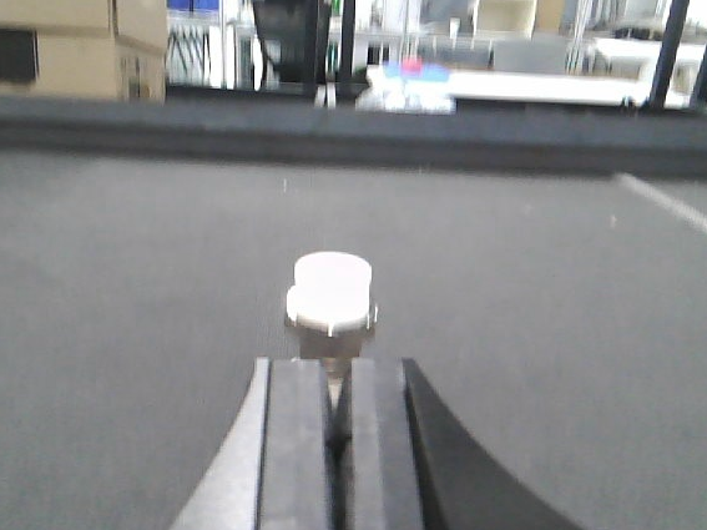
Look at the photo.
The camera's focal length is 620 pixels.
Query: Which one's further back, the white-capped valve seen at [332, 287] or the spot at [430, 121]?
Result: the spot at [430, 121]
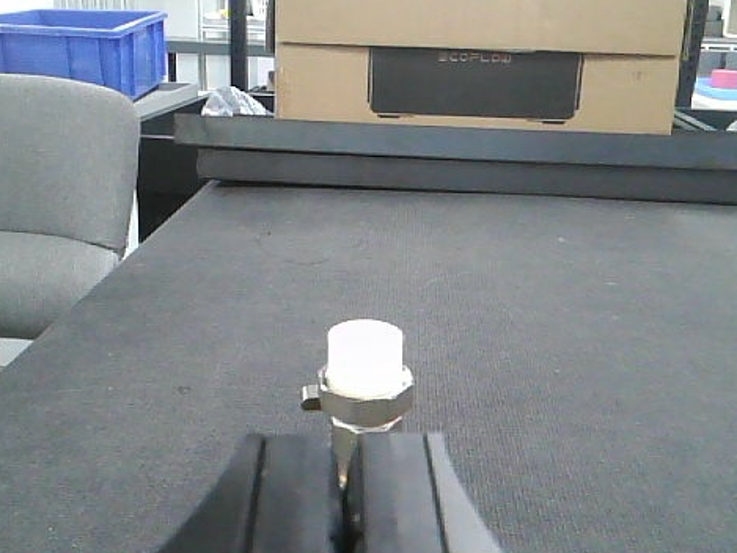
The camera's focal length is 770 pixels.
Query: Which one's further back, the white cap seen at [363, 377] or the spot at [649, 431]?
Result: the spot at [649, 431]
